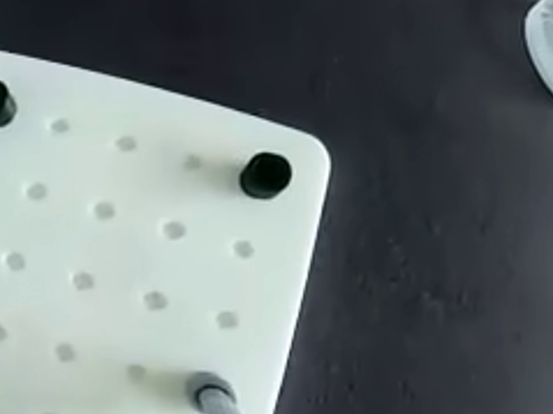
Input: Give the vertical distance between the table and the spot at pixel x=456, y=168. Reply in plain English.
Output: Its height is 0.0 cm.
